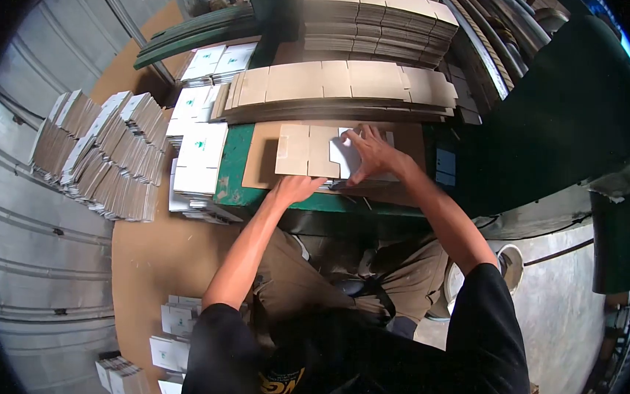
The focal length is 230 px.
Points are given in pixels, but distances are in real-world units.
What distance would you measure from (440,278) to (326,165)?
49.8 centimetres

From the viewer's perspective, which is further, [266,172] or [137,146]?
[137,146]

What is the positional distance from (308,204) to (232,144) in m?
0.303

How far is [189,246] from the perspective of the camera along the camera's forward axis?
1.133 m

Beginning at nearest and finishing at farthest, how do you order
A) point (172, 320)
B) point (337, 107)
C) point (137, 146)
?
point (337, 107), point (172, 320), point (137, 146)

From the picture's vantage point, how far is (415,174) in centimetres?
38.9

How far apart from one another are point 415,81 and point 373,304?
638 mm

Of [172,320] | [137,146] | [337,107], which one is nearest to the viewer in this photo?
[337,107]

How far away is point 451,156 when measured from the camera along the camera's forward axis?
57.7cm

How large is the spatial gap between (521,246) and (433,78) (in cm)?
148.5

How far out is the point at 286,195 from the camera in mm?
485

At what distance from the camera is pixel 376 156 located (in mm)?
452

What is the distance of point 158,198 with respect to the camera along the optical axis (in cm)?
124.0

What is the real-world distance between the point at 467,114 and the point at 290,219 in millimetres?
924

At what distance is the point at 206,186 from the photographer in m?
0.594

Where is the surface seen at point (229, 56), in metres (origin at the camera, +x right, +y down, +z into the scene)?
(-0.363, -0.597, 0.776)

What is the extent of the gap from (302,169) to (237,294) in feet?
0.993

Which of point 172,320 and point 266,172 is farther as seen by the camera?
point 172,320

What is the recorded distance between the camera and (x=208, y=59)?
0.778 metres

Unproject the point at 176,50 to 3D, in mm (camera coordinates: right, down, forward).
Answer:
(-795, -845, 912)

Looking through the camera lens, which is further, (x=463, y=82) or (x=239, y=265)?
(x=463, y=82)

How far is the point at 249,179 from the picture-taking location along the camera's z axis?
602 millimetres

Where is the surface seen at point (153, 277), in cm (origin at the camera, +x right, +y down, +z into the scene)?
(-102.9, 50.2, 109.5)
